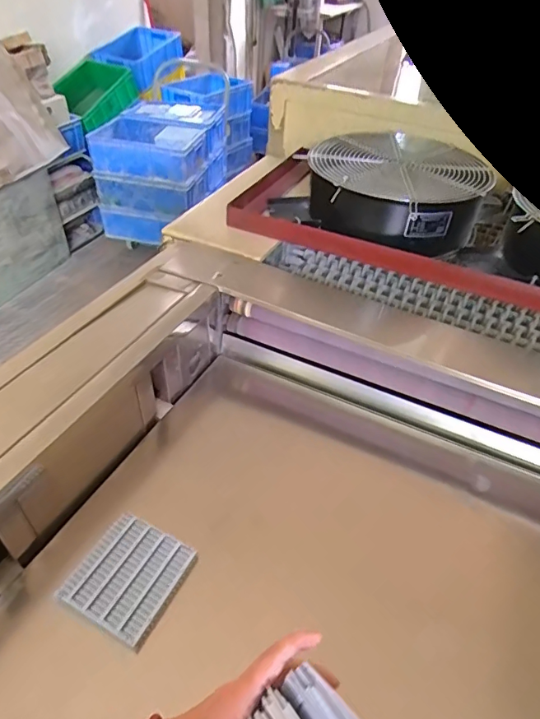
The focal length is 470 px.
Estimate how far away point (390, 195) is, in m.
0.82
